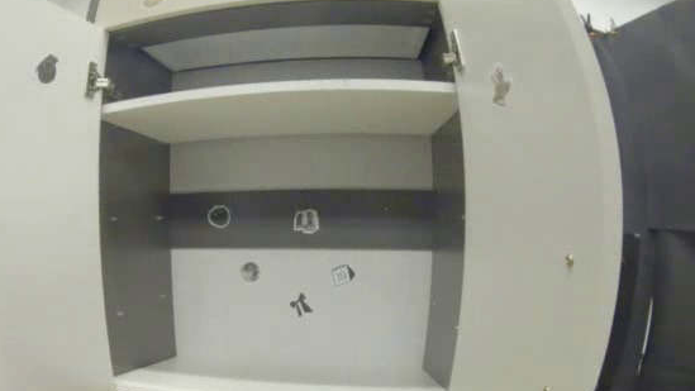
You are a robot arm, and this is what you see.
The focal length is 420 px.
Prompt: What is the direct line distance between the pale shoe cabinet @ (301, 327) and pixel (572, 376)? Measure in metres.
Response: Straight line: 0.643 m.

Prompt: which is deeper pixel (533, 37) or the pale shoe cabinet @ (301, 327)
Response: It's the pale shoe cabinet @ (301, 327).

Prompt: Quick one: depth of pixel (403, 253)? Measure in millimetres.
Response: Roughly 782 mm.

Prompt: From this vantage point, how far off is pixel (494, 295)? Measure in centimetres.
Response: Around 37.7 cm.

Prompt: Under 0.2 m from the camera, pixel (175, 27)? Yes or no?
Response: No

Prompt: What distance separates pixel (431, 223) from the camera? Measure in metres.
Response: About 0.779 m from the camera.

